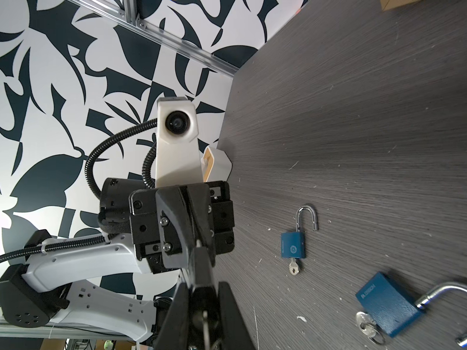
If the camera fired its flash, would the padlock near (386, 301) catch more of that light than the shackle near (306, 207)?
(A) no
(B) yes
B
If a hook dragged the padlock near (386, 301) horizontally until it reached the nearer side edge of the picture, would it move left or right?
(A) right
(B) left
A
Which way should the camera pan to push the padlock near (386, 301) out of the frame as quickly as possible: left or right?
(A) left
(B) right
A
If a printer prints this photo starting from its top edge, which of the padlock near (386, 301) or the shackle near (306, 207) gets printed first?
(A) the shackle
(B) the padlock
A
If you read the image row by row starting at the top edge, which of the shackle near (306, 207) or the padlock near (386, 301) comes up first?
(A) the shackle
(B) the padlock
A
